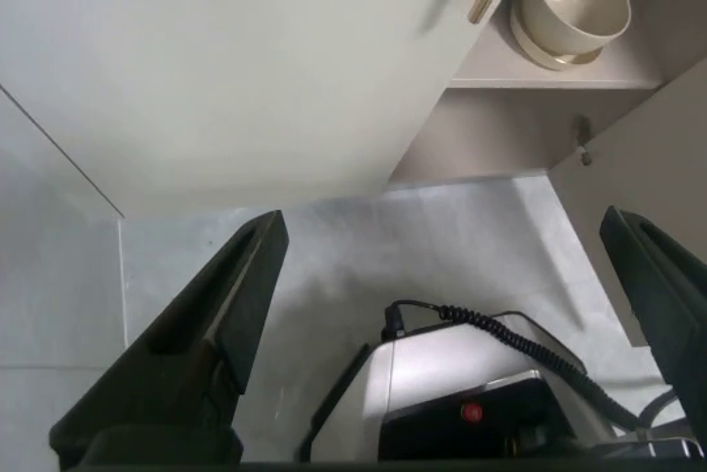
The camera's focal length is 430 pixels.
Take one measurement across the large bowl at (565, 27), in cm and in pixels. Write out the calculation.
True span ≈ 13.1 cm
Edges: (525, 27), (627, 27)
Apparent span = 627 - 525 = 102 px
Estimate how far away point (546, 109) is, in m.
0.855
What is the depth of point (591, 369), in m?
0.945
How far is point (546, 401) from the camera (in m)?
0.618
